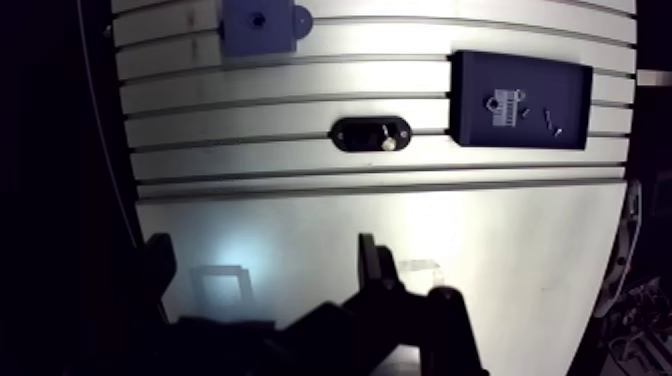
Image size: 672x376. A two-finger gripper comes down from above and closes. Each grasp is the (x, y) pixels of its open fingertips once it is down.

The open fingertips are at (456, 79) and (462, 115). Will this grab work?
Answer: No

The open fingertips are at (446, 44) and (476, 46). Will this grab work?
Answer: No

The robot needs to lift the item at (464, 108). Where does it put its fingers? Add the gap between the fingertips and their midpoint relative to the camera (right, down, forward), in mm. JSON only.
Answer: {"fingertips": [[439, 98], [479, 97]], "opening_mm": 56, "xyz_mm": [167, -131, 469]}

